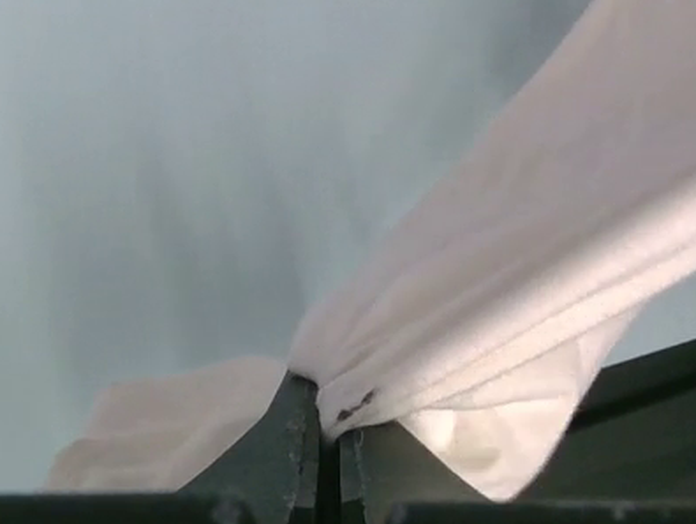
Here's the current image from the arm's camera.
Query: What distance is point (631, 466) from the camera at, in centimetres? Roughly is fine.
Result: ~48 centimetres
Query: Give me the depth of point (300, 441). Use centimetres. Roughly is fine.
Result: ~10 centimetres
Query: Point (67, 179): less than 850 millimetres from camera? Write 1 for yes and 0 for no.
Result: 1
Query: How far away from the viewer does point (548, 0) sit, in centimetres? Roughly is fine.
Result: ~50 centimetres
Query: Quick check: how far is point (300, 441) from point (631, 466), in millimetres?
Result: ~450 millimetres
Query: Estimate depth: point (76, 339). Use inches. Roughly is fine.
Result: ~16 inches
